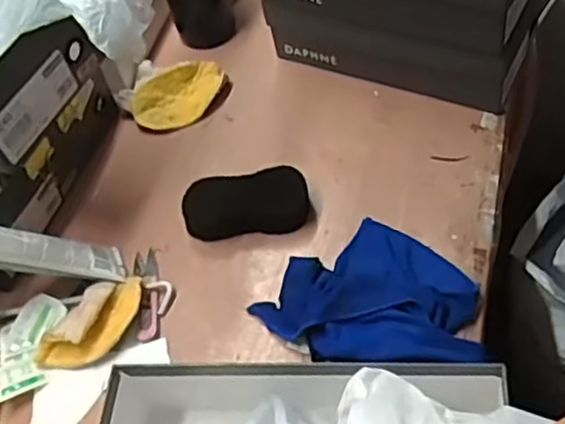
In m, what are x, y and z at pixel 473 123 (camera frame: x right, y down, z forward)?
(0.215, -0.100, 0.732)

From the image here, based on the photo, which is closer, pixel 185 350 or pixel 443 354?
pixel 443 354

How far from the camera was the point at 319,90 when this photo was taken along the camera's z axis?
0.818 metres

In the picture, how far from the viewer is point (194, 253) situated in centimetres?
70.1

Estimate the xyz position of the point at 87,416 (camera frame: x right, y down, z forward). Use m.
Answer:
(-0.163, 0.171, 0.619)

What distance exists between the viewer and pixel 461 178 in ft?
2.282

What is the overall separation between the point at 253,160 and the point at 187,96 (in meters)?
0.124

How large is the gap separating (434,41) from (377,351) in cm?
31.9

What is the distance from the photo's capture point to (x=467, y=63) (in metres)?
0.677

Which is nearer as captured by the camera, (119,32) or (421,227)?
(119,32)

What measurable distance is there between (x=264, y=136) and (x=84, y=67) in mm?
218

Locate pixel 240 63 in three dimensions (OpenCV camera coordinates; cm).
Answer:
(-5.1, -18.9, 84.7)

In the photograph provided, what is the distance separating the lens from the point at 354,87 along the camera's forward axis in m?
0.808

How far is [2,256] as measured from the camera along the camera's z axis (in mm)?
625

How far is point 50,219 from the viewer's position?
2.428 feet

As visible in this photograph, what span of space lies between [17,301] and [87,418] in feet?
0.521

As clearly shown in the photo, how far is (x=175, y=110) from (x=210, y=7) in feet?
0.515

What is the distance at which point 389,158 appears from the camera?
728 millimetres

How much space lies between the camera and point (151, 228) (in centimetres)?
73.0

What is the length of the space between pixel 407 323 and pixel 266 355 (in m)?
0.133
